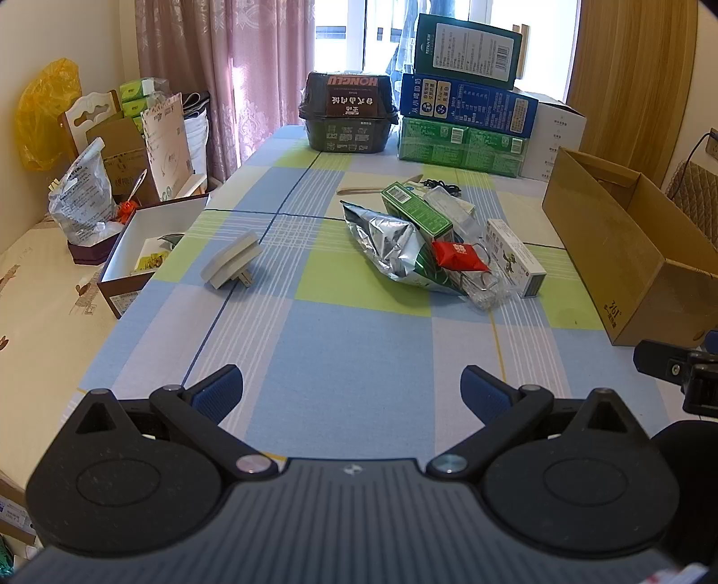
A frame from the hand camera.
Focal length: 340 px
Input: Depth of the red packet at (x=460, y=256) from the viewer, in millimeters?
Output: 343
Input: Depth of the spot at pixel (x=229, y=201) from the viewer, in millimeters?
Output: 506
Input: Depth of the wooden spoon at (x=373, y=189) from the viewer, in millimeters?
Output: 547
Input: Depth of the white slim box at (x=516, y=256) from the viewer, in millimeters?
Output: 370
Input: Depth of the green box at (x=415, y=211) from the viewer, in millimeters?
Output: 398
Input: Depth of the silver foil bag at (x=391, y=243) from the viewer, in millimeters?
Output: 387
